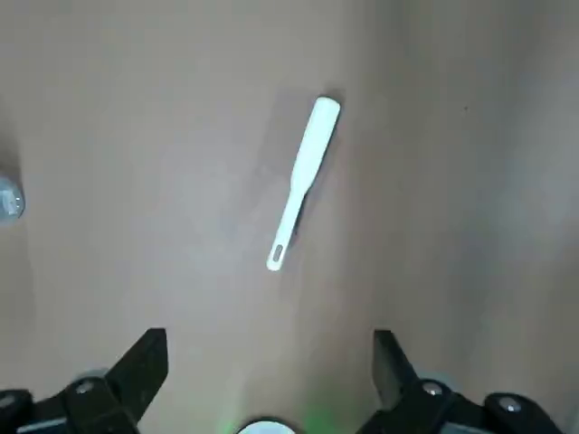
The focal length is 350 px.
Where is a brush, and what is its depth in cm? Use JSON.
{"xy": [299, 180], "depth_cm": 54.9}
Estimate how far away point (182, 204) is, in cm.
61.3
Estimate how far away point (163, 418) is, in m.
0.712
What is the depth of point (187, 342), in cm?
67.3
